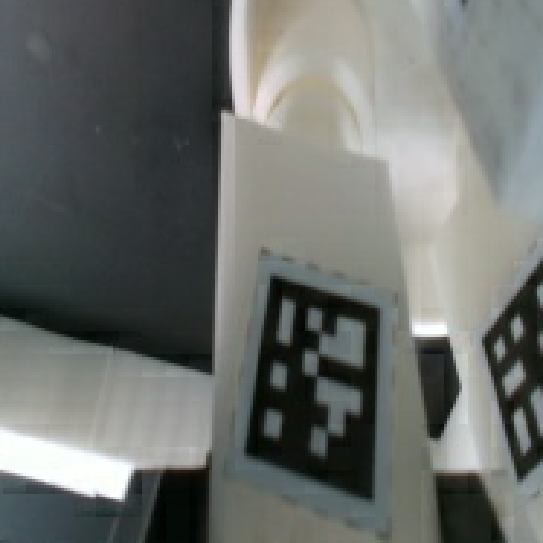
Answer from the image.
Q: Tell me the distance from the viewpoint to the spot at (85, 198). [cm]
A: around 17.4 centimeters
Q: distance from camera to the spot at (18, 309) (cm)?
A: around 20.5 centimeters
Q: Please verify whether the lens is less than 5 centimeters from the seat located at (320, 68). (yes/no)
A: no
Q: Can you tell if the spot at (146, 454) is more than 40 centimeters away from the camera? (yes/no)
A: no
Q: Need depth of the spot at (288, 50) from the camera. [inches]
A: around 4.7 inches
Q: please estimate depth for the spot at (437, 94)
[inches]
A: around 5.3 inches
